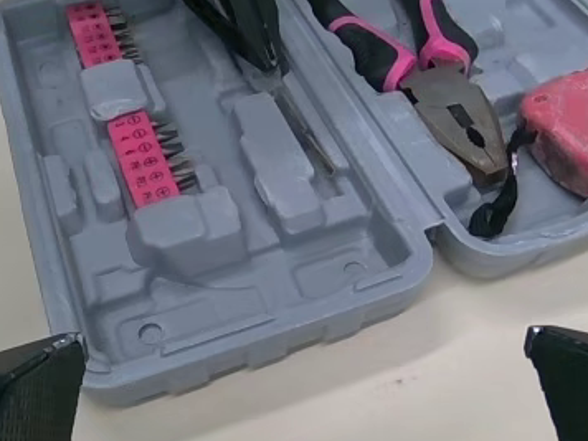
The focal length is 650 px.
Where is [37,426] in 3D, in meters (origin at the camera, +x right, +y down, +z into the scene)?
(-0.031, 0.025, 0.075)

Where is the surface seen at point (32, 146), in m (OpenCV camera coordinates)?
(-0.098, -0.028, 0.241)

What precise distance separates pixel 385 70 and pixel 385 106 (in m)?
0.018

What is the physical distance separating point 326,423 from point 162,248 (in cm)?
7.7

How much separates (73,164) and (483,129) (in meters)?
0.153

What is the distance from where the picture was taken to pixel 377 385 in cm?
19.4

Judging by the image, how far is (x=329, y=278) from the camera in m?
0.217

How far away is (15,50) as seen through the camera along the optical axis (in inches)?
11.29

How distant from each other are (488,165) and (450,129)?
0.022 metres

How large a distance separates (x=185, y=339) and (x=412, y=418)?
0.071 meters

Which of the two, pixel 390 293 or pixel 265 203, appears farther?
pixel 265 203

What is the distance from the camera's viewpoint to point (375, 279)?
201 mm

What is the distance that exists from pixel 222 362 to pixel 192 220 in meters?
0.052

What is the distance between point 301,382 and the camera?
0.641 ft

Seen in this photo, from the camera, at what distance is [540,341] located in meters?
0.100

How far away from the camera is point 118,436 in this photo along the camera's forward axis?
0.598 ft

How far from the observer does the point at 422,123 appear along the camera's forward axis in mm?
250

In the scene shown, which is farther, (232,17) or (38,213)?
(232,17)

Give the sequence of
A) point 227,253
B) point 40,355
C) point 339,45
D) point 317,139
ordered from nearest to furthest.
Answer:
point 40,355
point 227,253
point 317,139
point 339,45

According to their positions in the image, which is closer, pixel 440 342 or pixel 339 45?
pixel 440 342

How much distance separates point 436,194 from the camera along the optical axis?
0.226m

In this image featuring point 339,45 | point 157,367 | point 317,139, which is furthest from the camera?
point 339,45

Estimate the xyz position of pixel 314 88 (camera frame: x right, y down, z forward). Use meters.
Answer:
(0.008, -0.050, 0.258)
